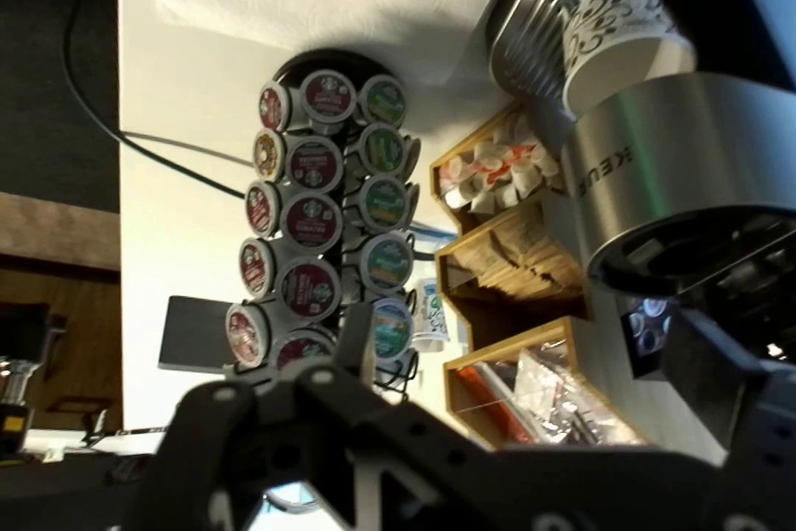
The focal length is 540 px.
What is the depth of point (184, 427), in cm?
9.7
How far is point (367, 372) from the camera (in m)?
0.14
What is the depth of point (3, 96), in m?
1.66
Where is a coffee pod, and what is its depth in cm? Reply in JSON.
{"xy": [312, 223], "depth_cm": 43.1}
